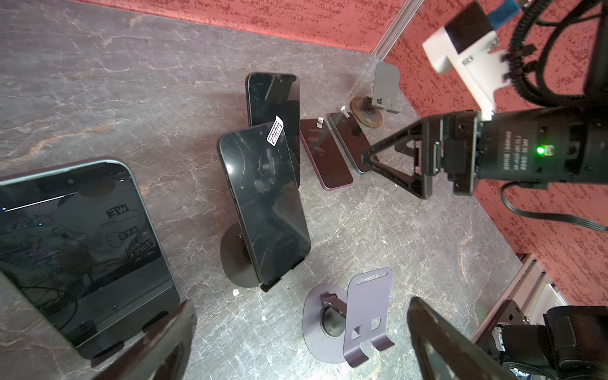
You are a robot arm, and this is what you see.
### From where the fingers are now, what move reaches the grey stand located at [336, 330]? Give all three directions.
4.7 cm right, 18.9 cm down, 10.8 cm forward.

### Do you need to move left to be aligned with the black phone located at [252, 149]?
Yes.

### What's the remaining forward stroke to the neighbour phone located at [330, 167]?
31.1 cm.

### Must the end effector translate rightward to align with the neighbour phone located at [330, 167]?
Yes.

### Does the hand have to go higher or lower in its camera image to point at the black phone located at [252, 149]?
Up.

### How far to go forward till I'm level with the black phone located at [252, 149]?
13.2 cm.

